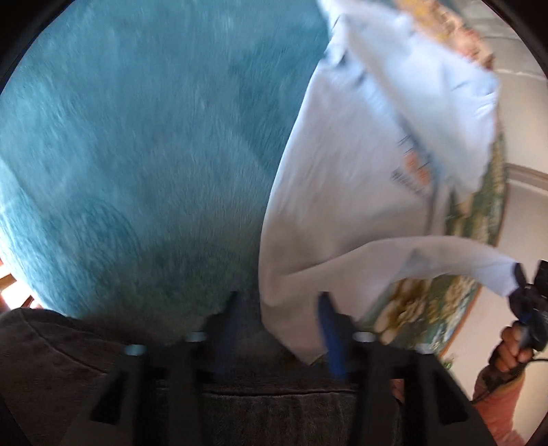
- Estimate how far from the lens the teal blanket at (136, 154) is.
a: 0.063 m b: 0.101 m
- b
- Looking at this photo, what's the depth of the shirt at (360, 171)?
a: 0.281 m b: 0.170 m
- b
- Which one is closer to the lens, the spot at (334, 79) or the spot at (389, 352), in this image?
a: the spot at (334, 79) b: the spot at (389, 352)
- b
- The spot at (191, 127) is less than 0.2 m from camera, true?
a: No b: Yes
- b
- i need the depth for the spot at (165, 255)
a: 0.040 m b: 0.126 m c: 0.086 m d: 0.059 m
- b
- Which is closer to the camera if you compare the spot at (107, 320) and the spot at (358, 242)?
a: the spot at (107, 320) b: the spot at (358, 242)
- a
- Find the real distance, not the image one, between the shirt at (360, 171) and the spot at (191, 127).
a: 0.034 m b: 0.142 m c: 0.017 m d: 0.070 m
- b
